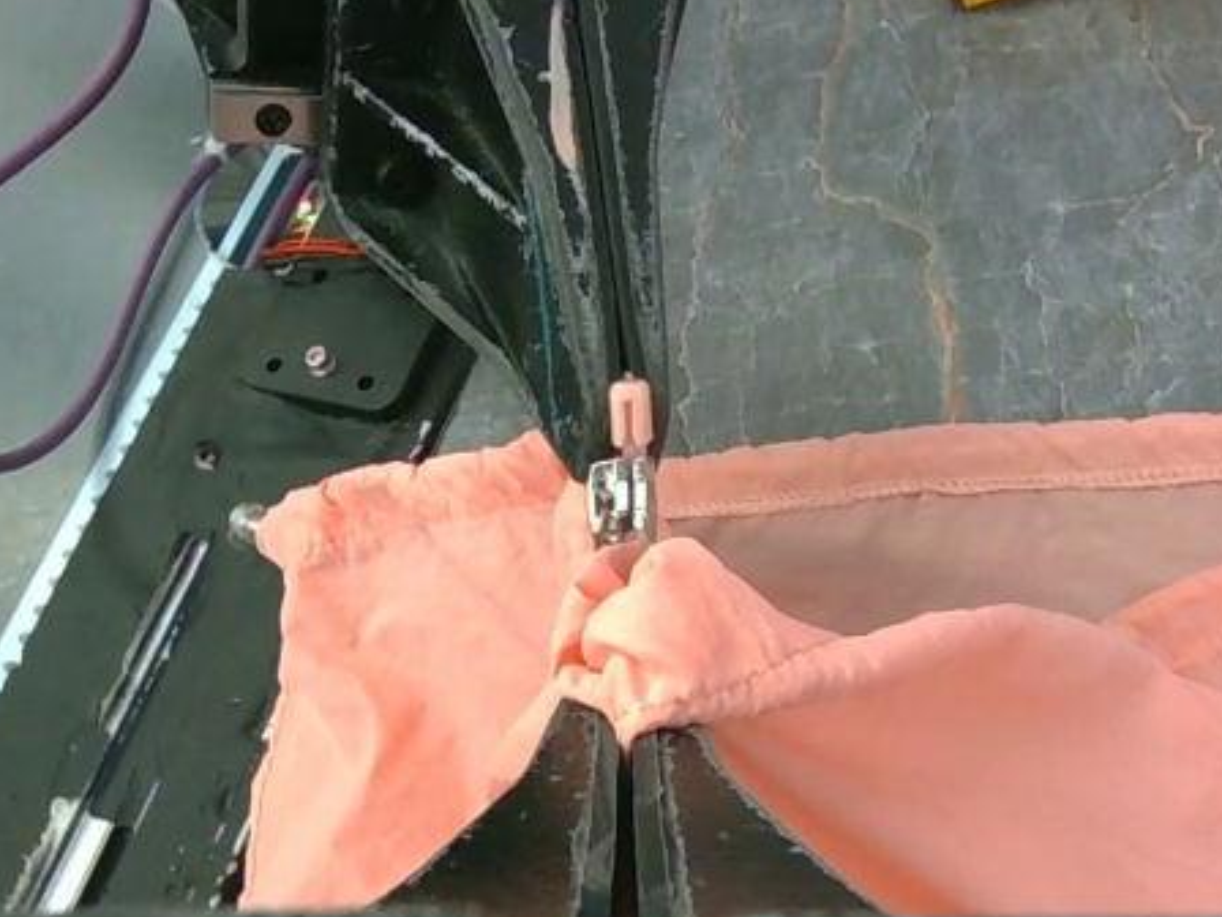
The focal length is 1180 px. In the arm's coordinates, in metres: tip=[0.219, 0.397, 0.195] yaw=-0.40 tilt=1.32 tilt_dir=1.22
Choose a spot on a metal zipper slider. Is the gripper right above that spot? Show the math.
Metal zipper slider: at (620, 481)
Going straight down, the gripper lands at: (630, 701)
Offset right in the picture ≈ 0.000 m
Offset up in the picture ≈ 0.029 m
Picture right, in the arm's axes = (cos(yaw), sin(yaw)) = (cos(-0.40), sin(-0.40)) = (0.921, -0.389)
Picture up, in the arm's axes = (-sin(yaw), cos(yaw)) = (0.389, 0.921)
Move = offset right · picture right + offset up · picture up = 0.000 · (0.921, -0.389) + 0.029 · (0.389, 0.921) = (0.011, 0.027) m
Goal = tip + move = (0.219, 0.397) + (0.011, 0.027) = (0.230, 0.424) m
Length of the move = √(0.011² + 0.027²) = 0.029 m
Lined up (within 0.02 m)? 0.029 ≥ 0.02, so no
